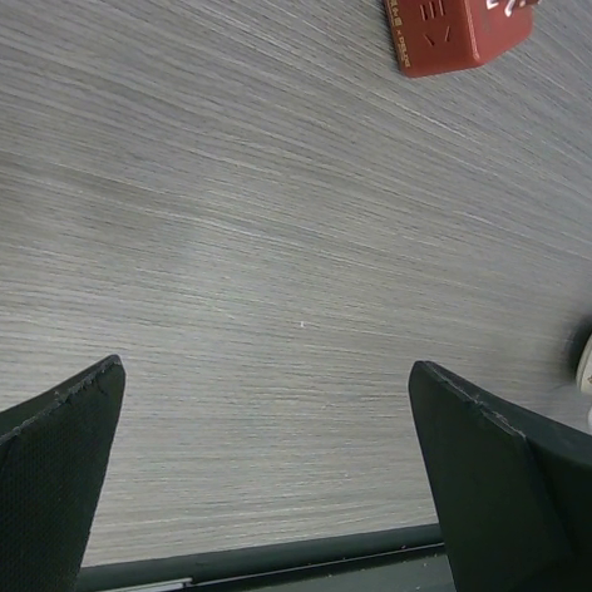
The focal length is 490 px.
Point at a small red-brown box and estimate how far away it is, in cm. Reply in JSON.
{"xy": [440, 37], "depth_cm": 26.9}
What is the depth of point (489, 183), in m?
0.38
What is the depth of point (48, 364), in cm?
25.8
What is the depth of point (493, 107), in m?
0.36
